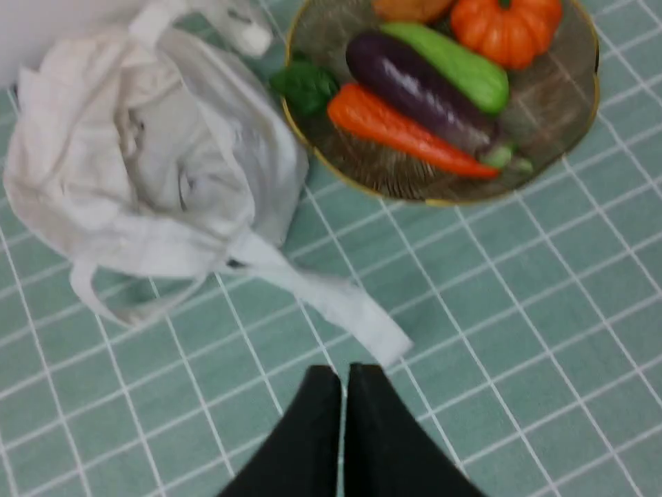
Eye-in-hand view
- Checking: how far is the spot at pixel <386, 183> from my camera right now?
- 479 mm
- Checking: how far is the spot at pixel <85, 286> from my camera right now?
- 407 mm
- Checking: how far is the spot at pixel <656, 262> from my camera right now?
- 455 mm
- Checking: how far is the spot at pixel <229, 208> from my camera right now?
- 436 mm
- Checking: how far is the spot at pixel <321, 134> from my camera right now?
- 492 mm
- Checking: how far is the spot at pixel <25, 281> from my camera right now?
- 476 mm
